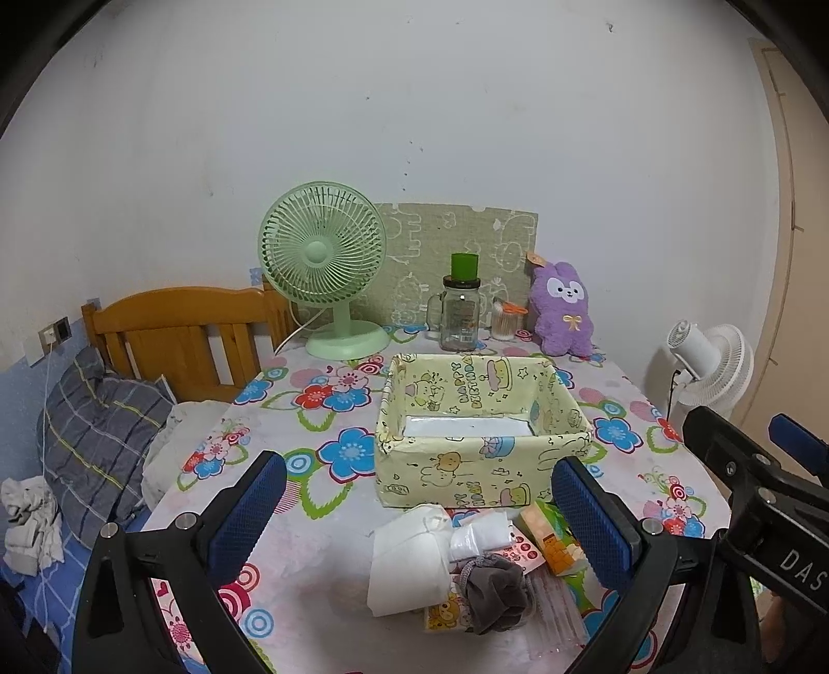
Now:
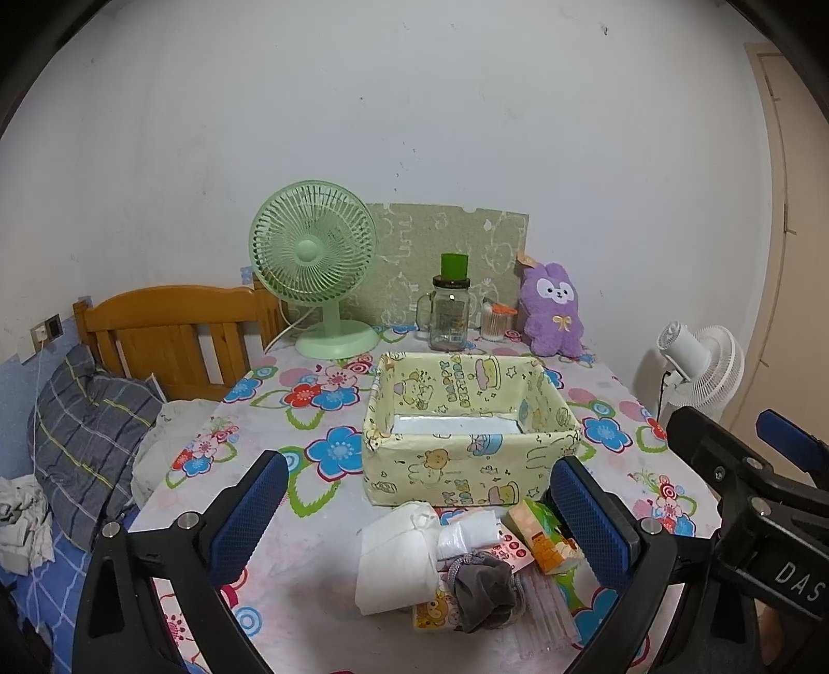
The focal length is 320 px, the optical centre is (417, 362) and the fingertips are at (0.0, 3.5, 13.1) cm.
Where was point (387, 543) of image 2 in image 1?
[399, 546]
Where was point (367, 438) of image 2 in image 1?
[379, 441]
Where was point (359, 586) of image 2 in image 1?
[371, 588]
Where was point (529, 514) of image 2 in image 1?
[541, 515]
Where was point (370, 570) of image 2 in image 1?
[382, 572]
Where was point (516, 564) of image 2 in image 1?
[527, 565]
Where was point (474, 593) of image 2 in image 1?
[485, 595]
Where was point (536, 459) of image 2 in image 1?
[547, 461]
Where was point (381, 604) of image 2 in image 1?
[392, 606]
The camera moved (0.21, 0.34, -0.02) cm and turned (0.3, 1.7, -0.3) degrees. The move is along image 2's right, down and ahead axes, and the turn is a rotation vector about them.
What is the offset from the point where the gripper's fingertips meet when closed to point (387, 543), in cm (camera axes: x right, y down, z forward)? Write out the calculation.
Same point in image 1: (399, 546)
Lens distortion: too large to triangulate
Estimated depth ≈ 21.1 cm
Right of the camera ≈ -2.3 cm
Down from the camera ≈ 13.6 cm
From the fingertips = (right, down, depth) - fingertips = (-2.3, 13.6, 21.1) - (0.0, 3.5, 13.1) = (-2.3, 10.1, 8.0) cm
Between the fingers? no
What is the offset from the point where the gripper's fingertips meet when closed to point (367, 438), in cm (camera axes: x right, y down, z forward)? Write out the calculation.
Same point in image 1: (379, 441)
Lens distortion: small
Corrected for the turn = (379, 441) rotated by (-0.3, -1.7, 0.3) degrees = (369, 443)
Disparity in y = 443 - 438 = 5 px, too small to triangulate
Estimated depth ≈ 24.9 cm
Right of the camera ≈ -4.1 cm
Down from the camera ≈ 6.1 cm
From the fingertips = (right, down, depth) - fingertips = (-4.1, 6.1, 24.9) - (0.0, 3.5, 13.1) = (-4.1, 2.6, 11.8) cm
Between the fingers? no
